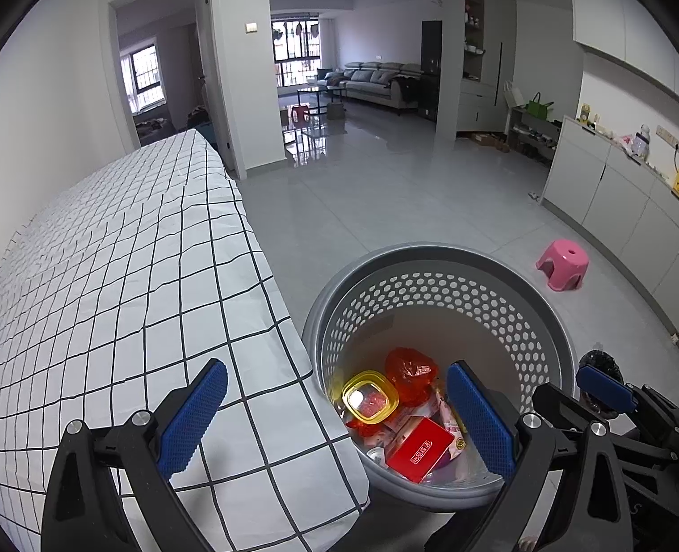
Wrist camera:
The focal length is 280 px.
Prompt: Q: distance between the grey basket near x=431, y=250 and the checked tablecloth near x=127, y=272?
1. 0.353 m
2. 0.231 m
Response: 1.

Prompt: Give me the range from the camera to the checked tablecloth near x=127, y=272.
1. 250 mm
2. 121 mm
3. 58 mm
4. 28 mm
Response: 1.

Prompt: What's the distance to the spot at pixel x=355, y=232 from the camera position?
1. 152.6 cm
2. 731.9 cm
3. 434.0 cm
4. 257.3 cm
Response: 1.

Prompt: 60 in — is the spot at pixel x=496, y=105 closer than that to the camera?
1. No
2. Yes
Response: 1.

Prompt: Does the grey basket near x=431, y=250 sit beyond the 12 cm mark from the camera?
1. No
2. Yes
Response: 2.

